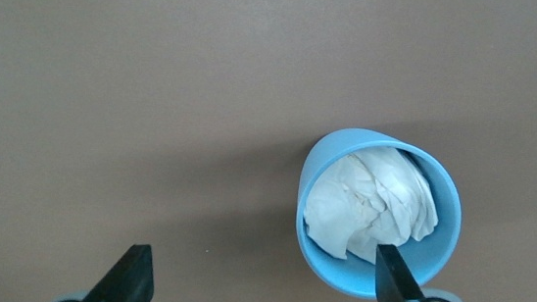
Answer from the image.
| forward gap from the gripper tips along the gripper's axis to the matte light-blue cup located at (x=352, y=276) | 0.03 metres |
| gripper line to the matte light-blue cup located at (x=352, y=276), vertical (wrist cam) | Down: 0.03 metres |
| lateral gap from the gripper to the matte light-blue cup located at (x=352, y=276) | Right: 0.04 metres |
